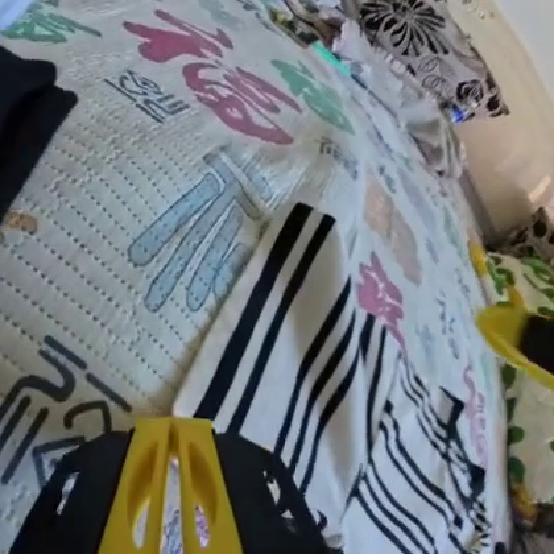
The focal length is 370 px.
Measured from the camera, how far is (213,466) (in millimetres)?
87

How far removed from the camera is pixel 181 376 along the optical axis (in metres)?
0.211

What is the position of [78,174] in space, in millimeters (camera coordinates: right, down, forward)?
(-120, -73, 219)

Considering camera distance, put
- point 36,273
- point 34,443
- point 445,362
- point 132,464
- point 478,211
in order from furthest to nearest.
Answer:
1. point 478,211
2. point 445,362
3. point 36,273
4. point 34,443
5. point 132,464

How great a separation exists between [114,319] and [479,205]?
1845mm

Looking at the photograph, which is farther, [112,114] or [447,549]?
[447,549]

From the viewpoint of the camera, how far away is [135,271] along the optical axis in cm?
21.8

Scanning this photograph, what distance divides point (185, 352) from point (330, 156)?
1.320 ft

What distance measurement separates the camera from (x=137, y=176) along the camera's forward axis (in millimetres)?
255

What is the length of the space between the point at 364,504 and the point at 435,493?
0.184 m

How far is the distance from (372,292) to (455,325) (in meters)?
0.373

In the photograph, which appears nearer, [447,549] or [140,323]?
[140,323]

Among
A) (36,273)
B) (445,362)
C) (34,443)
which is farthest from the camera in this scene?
(445,362)

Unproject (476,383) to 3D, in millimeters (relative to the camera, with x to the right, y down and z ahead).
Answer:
(446, 192, 754)

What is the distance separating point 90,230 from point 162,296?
6.0cm

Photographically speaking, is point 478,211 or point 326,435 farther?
point 478,211

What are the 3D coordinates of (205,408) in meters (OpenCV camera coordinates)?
(-0.042, 0.078, 0.212)

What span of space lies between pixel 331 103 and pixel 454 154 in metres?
0.752

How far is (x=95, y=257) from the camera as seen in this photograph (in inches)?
7.91

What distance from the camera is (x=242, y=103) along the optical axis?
1.413ft

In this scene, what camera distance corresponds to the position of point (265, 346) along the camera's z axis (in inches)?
10.76

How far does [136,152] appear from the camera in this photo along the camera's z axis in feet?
0.872

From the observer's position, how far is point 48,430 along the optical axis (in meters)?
0.141
